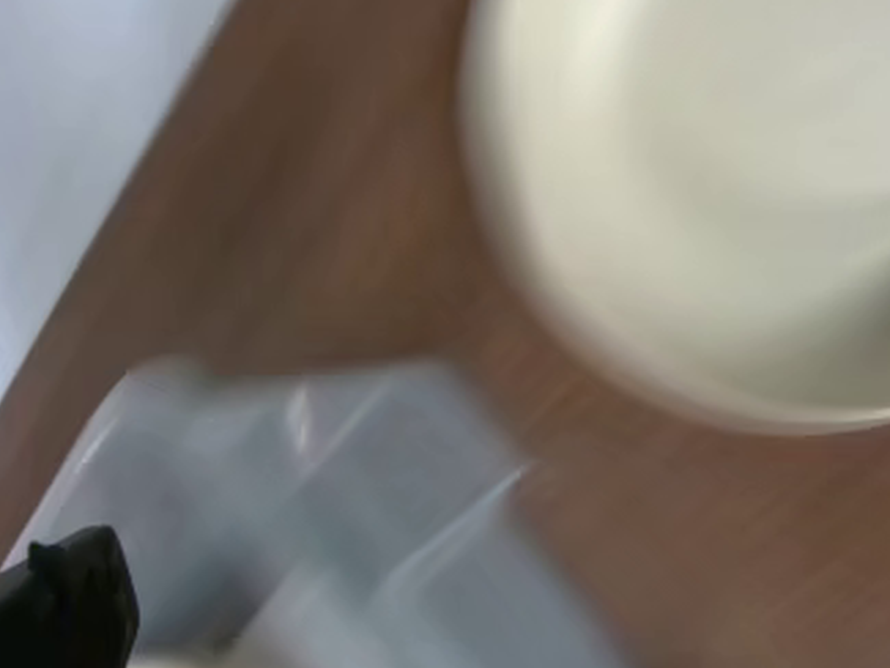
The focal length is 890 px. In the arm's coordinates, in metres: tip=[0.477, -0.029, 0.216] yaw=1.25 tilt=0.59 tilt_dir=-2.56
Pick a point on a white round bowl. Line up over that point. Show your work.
White round bowl: at (866, 34)
Spot straight below the gripper: (874, 311)
Error right in the image ≈ -0.005 m
Error up in the image ≈ 0.090 m
Image right, in the arm's axes = (cos(yaw), sin(yaw)) = (cos(1.25), sin(1.25)) = (0.315, 0.949)
Image up, in the arm's axes = (-sin(yaw), cos(yaw)) = (-0.949, 0.315)
Move = error right · image right + error up · image up = -0.005 · (0.315, 0.949) + 0.090 · (-0.949, 0.315) = (-0.087, 0.024) m
Target = tip + move = (0.477, -0.029) + (-0.087, 0.024) = (0.390, -0.005) m
Length of the move = √((-0.087)² + 0.024²) = 0.090 m
Lined up before the move (within 0.02 m)? 0.090 ≥ 0.02, so no
